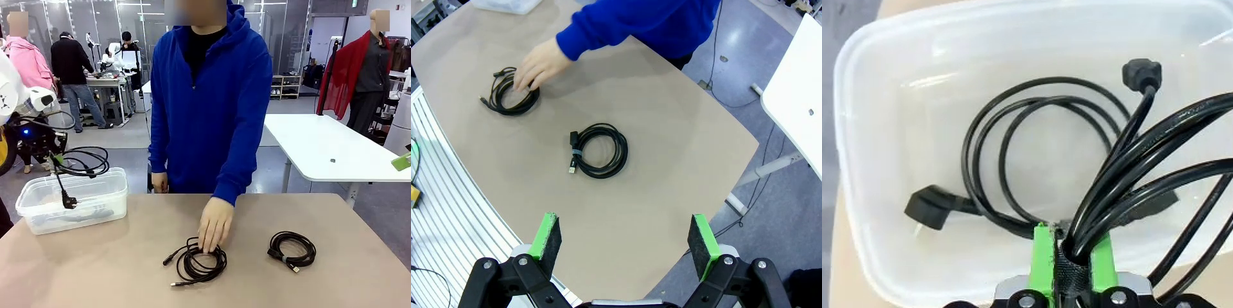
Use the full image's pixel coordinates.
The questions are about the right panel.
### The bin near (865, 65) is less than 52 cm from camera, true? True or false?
True.

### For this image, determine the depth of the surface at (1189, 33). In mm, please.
338 mm.

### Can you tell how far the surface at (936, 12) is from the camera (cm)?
26.9 cm.

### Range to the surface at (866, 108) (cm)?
30.5 cm.

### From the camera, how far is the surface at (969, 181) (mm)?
345 mm.

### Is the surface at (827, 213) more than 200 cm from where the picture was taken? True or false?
False.

